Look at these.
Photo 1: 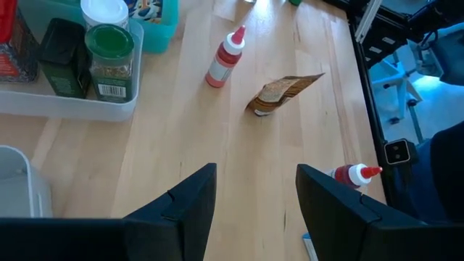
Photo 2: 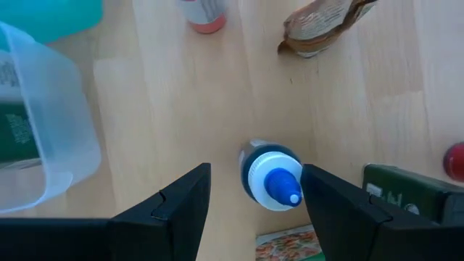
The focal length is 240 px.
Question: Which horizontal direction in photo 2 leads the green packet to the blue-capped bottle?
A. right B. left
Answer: A

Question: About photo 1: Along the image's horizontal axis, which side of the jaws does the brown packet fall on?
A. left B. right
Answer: B

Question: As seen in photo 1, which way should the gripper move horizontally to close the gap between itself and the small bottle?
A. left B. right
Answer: A

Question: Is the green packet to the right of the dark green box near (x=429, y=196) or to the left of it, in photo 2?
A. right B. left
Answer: B

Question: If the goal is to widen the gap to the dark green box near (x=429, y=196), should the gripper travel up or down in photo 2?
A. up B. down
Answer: A

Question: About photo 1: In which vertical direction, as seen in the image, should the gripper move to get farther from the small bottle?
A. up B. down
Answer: B

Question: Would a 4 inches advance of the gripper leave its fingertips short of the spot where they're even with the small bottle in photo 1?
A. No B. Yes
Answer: B

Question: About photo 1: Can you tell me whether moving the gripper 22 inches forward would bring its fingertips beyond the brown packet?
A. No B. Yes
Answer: B

